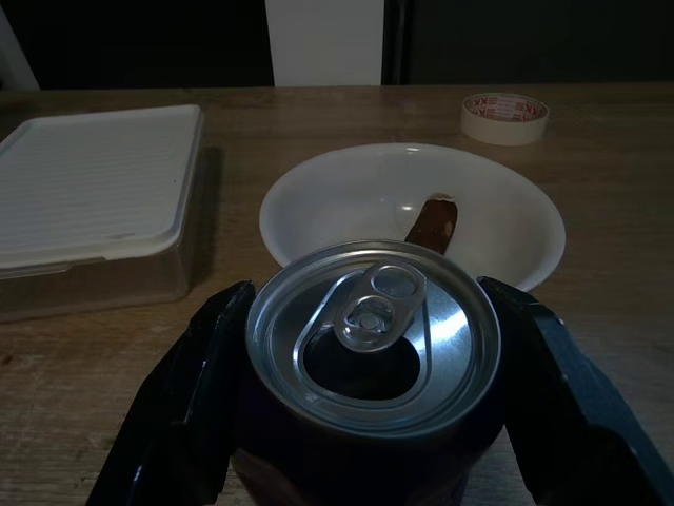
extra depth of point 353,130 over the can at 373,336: 41 centimeters
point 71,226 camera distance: 25 centimeters
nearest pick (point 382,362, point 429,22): Point 382,362
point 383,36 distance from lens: 59 centimeters
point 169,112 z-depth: 39 centimeters
